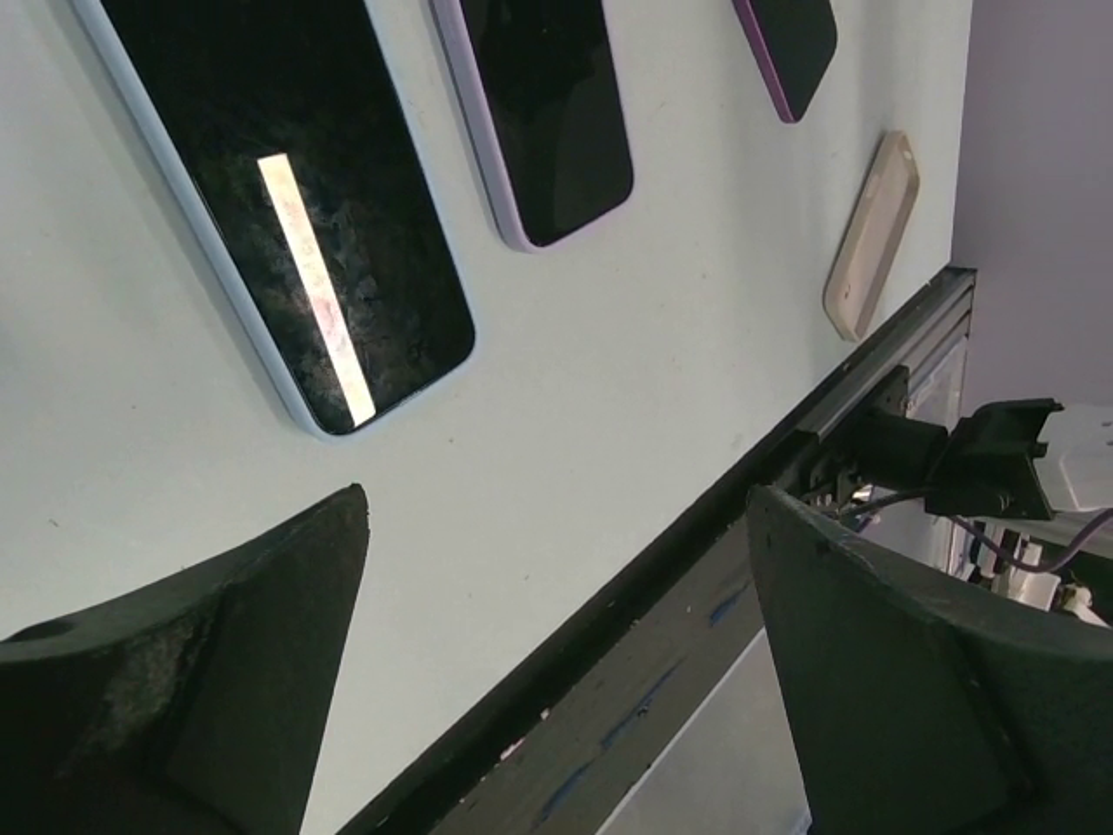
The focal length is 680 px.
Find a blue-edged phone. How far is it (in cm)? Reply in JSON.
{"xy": [298, 209], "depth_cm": 19.9}
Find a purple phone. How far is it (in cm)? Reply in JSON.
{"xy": [788, 49], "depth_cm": 37.6}
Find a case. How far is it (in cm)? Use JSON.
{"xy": [873, 233], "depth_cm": 51.8}
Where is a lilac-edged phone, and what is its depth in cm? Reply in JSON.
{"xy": [550, 113], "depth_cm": 25.8}
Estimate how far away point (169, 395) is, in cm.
19.6
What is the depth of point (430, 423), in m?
0.27
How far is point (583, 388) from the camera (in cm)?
32.6
